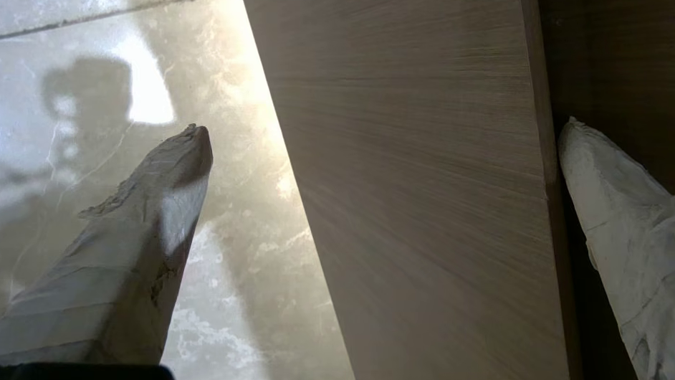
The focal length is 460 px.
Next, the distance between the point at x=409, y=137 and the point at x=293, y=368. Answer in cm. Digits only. 57.1
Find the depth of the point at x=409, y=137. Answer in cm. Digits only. 16.3
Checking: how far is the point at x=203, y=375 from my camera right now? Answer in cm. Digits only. 60.7
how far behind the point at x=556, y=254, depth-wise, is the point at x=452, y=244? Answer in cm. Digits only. 4.9
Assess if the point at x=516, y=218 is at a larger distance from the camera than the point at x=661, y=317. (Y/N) Y.
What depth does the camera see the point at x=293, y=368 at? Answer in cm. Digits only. 66.0
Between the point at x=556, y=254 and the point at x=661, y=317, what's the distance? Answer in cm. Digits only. 4.6
